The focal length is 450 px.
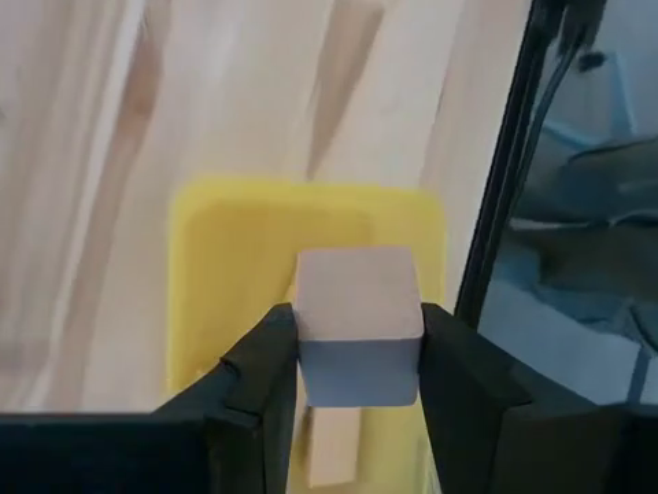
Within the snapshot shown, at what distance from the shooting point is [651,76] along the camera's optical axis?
59.04 inches

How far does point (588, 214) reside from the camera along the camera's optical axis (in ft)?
2.269

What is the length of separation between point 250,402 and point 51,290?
194 millimetres

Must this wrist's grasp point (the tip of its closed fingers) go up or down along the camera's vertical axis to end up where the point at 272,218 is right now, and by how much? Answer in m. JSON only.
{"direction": "up", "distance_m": 0.036}

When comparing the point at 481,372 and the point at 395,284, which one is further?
the point at 395,284

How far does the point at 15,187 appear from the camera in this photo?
0.201 meters

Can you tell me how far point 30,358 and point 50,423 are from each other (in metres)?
0.219

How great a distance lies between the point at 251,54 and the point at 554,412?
8.91 inches

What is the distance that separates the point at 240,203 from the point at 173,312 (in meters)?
0.068

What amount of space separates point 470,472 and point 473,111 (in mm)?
259

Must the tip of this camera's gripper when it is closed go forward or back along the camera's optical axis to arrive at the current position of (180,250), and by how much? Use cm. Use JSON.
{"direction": "forward", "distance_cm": 12.1}

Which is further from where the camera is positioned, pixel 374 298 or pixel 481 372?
pixel 374 298

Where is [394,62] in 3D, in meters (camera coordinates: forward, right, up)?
(0.266, 0.038, 0.110)

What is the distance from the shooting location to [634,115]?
4.844ft

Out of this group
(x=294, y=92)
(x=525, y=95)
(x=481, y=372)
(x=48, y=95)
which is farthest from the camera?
(x=525, y=95)

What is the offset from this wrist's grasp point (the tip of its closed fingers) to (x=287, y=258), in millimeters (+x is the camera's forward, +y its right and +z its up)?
(142, -31, 13)

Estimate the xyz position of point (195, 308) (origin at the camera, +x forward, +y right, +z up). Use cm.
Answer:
(23.6, -7.2, -3.3)

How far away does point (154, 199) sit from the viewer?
0.735ft

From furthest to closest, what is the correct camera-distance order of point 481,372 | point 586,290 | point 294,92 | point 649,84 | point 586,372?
1. point 649,84
2. point 586,372
3. point 586,290
4. point 294,92
5. point 481,372

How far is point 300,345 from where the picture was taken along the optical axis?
0.311 feet

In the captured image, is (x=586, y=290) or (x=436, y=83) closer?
(x=436, y=83)

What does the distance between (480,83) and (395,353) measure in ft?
0.814

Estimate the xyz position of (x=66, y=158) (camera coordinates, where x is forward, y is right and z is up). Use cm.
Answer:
(20.8, -12.6, 4.2)

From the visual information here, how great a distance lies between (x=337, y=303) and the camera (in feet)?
0.325

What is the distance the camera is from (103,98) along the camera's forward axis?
0.211m

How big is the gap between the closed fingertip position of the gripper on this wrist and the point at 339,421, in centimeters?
16.6

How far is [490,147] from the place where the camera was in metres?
0.296
